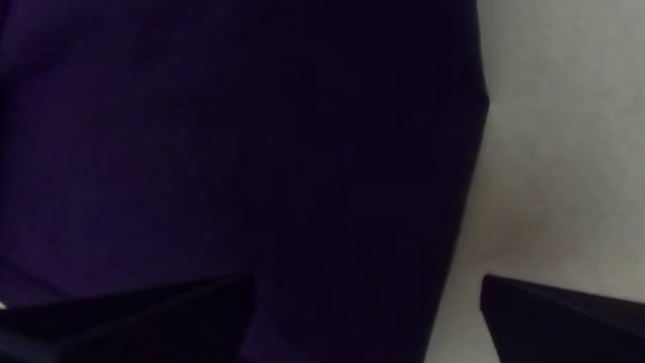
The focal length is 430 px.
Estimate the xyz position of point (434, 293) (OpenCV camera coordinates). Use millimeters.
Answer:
(36, 36, 131)

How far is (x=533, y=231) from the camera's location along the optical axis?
4.79 inches

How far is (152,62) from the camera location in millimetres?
134

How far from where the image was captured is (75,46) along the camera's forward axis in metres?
0.139

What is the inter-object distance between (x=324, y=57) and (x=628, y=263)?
0.122 m

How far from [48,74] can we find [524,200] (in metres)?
0.182

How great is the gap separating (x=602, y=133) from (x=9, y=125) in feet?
0.758

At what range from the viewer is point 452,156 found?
0.122 m

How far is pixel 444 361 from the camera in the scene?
0.441 ft

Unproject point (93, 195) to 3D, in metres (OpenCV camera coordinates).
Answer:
(-0.085, 0.005, 0.141)

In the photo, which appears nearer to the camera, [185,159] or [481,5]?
[481,5]

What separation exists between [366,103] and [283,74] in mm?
27

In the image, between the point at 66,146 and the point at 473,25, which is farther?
the point at 66,146

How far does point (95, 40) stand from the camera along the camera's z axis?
0.450ft

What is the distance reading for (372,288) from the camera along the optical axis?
5.22 inches

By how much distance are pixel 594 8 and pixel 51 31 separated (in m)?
0.196

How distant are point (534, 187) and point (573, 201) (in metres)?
0.015

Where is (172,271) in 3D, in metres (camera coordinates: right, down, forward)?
(-0.053, 0.031, 0.140)

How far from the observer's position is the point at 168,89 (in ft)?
0.439

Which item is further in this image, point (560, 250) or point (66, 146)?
point (66, 146)

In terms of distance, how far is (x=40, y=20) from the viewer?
0.446ft
